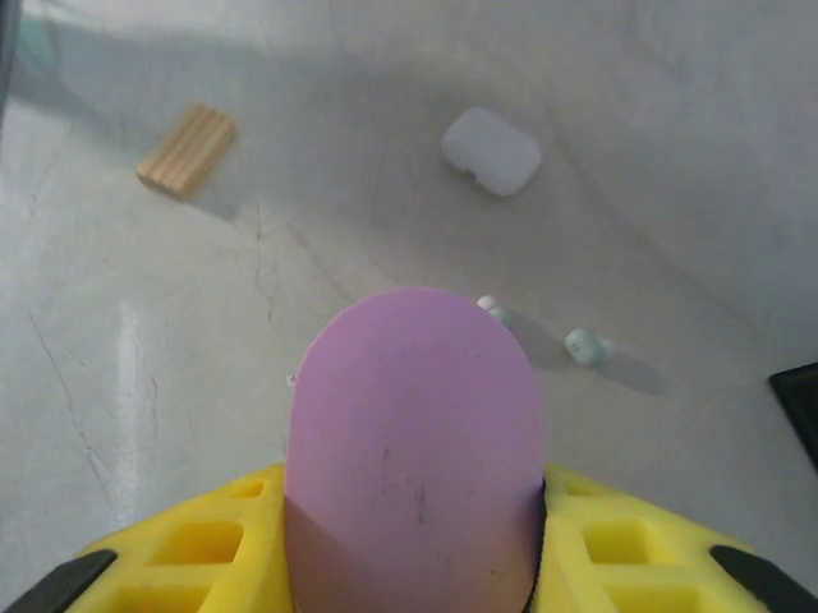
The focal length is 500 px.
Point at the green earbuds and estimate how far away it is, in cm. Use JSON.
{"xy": [584, 346], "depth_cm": 27.3}
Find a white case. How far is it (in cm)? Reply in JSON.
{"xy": [491, 150], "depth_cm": 30.7}
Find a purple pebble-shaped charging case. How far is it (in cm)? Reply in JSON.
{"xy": [412, 433], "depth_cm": 7.6}
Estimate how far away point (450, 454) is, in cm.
7.5
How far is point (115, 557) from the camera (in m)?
0.066
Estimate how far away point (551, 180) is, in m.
0.327
